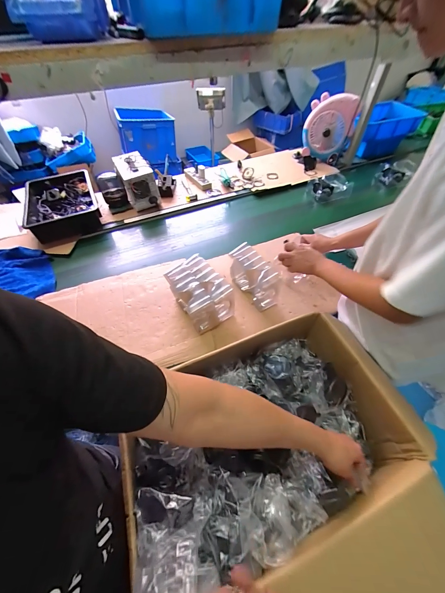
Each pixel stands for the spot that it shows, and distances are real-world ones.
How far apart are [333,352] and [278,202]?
741mm

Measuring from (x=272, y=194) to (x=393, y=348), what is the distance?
83.8cm

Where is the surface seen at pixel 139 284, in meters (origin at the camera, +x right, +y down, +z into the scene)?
(-0.274, -0.038, 0.786)

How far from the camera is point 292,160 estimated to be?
1.202 m

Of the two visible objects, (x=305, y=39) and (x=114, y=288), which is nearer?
(x=305, y=39)

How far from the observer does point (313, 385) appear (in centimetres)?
55.7

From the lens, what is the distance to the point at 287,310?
743 mm

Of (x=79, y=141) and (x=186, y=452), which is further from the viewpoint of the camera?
(x=79, y=141)

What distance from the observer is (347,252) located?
838 mm

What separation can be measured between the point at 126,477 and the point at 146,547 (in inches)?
3.66

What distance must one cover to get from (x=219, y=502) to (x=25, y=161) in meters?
2.104

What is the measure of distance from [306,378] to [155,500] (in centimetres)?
38.1

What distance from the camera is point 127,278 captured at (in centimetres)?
81.7

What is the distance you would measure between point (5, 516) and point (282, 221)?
1.076 metres

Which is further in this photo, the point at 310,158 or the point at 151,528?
the point at 310,158

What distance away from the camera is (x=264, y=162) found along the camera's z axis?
4.106 feet

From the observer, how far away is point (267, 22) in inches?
16.96

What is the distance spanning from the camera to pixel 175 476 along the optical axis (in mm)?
439

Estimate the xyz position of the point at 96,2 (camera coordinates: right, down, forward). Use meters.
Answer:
(-0.183, -0.425, 0.346)

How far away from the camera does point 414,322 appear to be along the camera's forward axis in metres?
0.440

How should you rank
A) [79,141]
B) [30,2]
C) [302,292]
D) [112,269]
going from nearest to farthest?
[30,2] < [302,292] < [112,269] < [79,141]

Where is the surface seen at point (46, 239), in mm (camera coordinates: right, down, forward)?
(-634, -206, 861)

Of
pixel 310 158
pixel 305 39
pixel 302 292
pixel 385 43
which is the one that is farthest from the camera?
pixel 310 158
